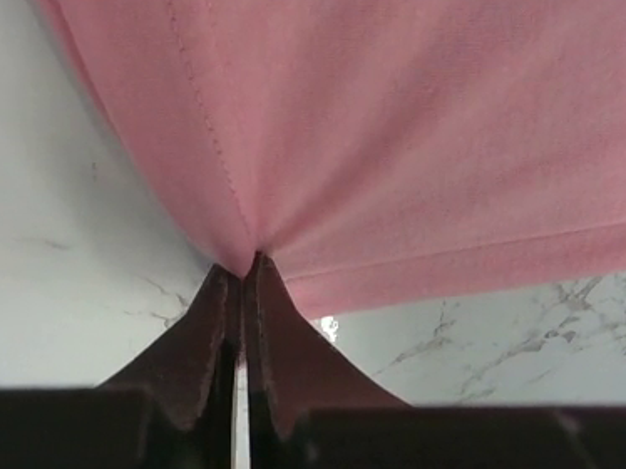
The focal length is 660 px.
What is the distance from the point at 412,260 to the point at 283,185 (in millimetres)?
38

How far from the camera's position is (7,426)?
0.106 ft

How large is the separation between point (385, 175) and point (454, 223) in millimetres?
23

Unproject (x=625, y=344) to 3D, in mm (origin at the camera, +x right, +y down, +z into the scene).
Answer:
(85, 30, 190)

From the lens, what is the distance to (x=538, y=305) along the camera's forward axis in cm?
17.3

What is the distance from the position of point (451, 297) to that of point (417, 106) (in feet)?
0.197

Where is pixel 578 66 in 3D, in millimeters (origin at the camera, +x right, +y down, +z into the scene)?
(47, -30, 120)

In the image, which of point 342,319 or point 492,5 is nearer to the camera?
point 492,5

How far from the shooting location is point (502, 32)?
11.4 centimetres

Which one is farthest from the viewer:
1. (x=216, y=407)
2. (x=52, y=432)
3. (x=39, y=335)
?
(x=39, y=335)

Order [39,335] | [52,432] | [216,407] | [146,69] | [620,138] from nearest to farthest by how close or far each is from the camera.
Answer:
[52,432] → [216,407] → [146,69] → [620,138] → [39,335]

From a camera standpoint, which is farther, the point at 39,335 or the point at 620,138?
the point at 39,335

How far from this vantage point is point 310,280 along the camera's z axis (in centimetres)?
15.3

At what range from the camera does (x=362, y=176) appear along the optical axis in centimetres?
13.1

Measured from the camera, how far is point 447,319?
6.79 inches

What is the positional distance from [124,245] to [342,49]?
64 millimetres

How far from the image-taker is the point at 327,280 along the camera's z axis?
0.505 feet

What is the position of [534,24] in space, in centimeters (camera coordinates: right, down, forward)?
(3.8, -3.6, 11.4)

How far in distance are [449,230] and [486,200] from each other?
11 mm

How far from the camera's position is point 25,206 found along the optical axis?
129 millimetres

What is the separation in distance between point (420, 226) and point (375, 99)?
35 mm

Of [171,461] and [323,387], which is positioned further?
[323,387]

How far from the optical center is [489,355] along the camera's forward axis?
0.614 feet
